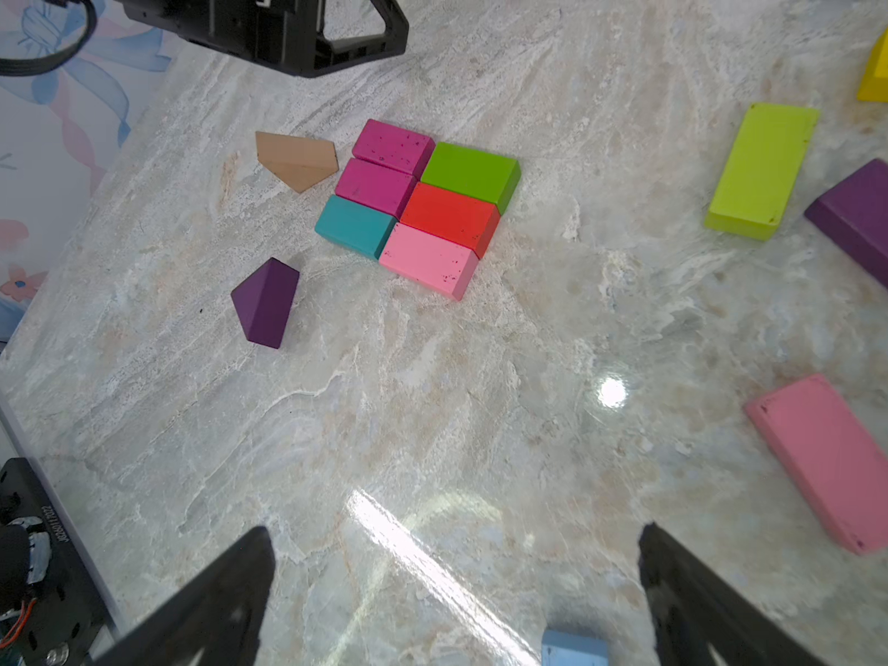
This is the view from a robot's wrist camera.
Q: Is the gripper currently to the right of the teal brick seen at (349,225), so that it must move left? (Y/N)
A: Y.
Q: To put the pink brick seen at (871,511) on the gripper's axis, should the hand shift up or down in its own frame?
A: Down.
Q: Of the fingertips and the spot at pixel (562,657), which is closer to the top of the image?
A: The fingertips.
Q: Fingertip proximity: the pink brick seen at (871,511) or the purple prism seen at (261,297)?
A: The pink brick.
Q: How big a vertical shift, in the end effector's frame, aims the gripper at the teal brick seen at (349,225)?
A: 0.033m up.
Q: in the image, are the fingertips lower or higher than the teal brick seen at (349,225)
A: Lower.
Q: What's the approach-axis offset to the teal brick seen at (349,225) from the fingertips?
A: Approx. 0.204m.
